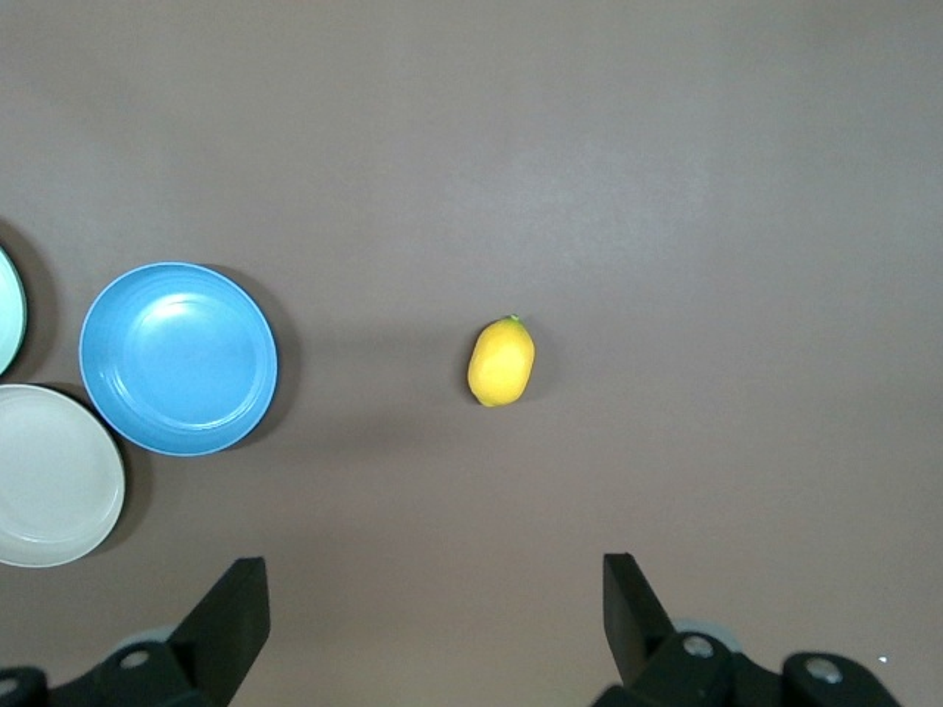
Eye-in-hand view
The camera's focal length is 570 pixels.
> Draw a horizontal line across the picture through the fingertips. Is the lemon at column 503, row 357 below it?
No.
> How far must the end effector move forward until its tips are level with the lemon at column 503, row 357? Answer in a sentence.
The forward offset of the lemon at column 503, row 357 from the gripper's fingertips along the tool axis is 38.4 centimeters.
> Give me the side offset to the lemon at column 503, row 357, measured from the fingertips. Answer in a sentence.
The side offset from the fingertips to the lemon at column 503, row 357 works out to 4.1 centimeters to the right.
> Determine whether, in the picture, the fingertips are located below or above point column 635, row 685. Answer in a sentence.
The fingertips appear above point column 635, row 685 in the picture.
